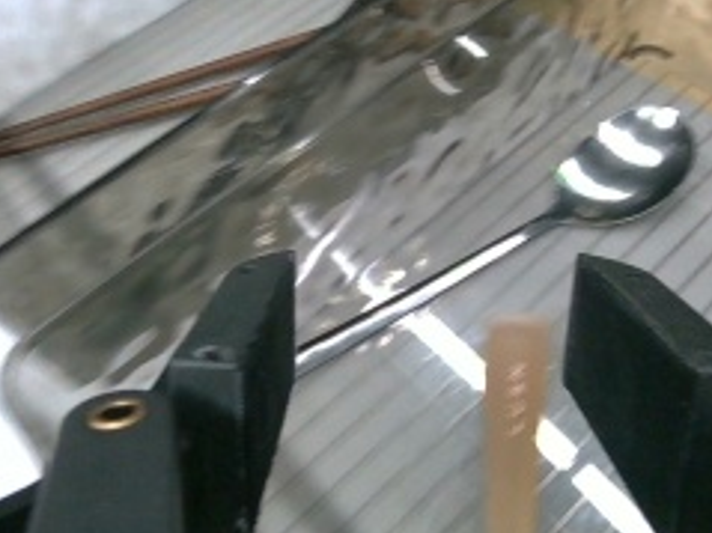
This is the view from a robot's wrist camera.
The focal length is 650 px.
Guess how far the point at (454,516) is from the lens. around 0.184 meters
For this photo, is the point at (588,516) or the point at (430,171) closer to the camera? the point at (588,516)
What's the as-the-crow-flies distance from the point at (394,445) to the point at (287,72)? around 0.114 meters
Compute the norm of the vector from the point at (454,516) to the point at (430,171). around 0.109 meters
